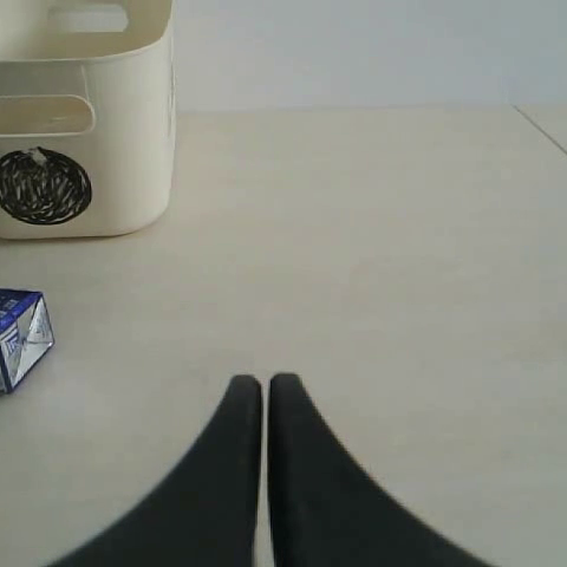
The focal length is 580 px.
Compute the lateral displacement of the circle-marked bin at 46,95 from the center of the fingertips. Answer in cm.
The off-center distance of the circle-marked bin at 46,95 from the gripper centerline is 14.2 cm to the left.
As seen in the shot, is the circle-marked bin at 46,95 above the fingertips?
Yes.
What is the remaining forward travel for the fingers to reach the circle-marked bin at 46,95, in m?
The approach depth from the fingertips to the circle-marked bin at 46,95 is about 0.293 m.
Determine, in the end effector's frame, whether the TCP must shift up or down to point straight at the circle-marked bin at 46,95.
In the gripper's own frame, pointing straight at the circle-marked bin at 46,95 requires the gripper to move up.
